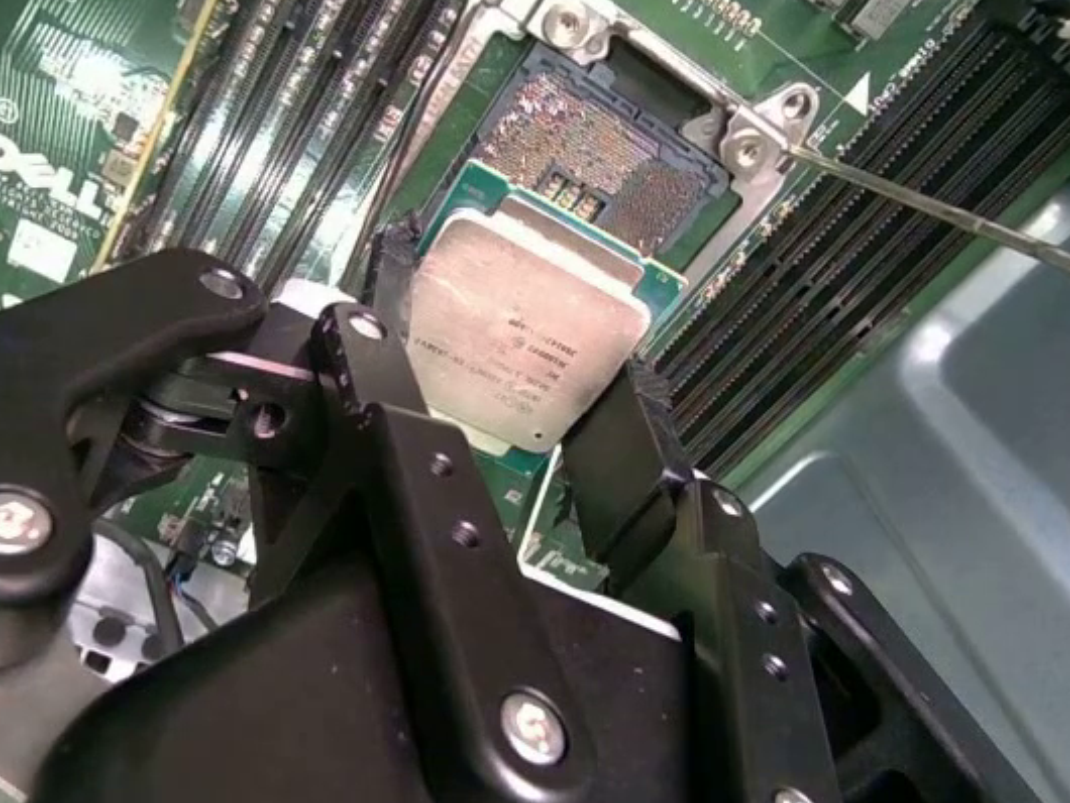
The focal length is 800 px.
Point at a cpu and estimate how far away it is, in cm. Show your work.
Location: (525, 335)
Endpoints: (417, 269), (610, 378)
Size in the image = sqrt((610 - 417)^2 + (378 - 269)^2) = 222 px
True size: about 4.2 cm
Depth = focal length * true size / size in the image = 800 * 4.2 / 222 = 15.1 cm
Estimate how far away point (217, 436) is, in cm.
10.5
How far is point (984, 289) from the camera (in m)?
0.185
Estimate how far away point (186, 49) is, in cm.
15.4
